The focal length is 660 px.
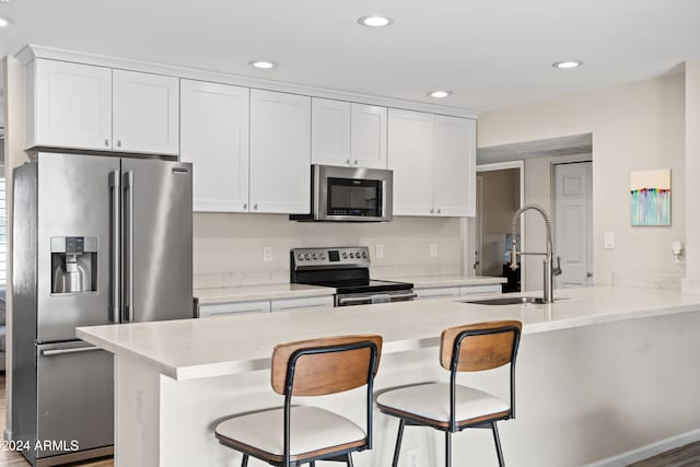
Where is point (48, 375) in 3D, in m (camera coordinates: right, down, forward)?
(-1.57, 0.74, 3.43)

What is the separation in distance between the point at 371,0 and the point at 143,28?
1.20 m

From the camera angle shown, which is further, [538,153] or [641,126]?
[538,153]

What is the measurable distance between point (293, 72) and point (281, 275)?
4.94ft

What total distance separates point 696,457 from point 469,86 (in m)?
2.69

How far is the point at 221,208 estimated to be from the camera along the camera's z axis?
14.1 feet

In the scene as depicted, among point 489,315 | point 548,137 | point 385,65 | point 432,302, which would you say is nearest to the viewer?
point 489,315

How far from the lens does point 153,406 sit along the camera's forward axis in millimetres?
2062

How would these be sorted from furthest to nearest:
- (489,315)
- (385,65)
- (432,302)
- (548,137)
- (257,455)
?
(548,137) > (385,65) > (432,302) > (489,315) > (257,455)

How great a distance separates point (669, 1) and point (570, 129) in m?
2.01

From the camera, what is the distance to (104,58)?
380 centimetres

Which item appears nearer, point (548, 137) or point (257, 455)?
point (257, 455)

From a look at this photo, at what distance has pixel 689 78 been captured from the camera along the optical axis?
3926mm

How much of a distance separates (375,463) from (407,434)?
0.18 metres

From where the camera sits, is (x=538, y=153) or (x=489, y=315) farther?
(x=538, y=153)

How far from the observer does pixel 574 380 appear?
323cm

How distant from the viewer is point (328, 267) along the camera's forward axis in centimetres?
507

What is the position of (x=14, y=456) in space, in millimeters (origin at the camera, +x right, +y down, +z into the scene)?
(-1842, 1226, 3625)

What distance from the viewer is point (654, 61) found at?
3.95 metres

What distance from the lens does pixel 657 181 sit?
14.1 feet

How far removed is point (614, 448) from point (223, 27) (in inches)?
116

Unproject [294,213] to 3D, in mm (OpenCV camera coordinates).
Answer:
(-396, -141, 4734)

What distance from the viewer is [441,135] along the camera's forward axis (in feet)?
17.7
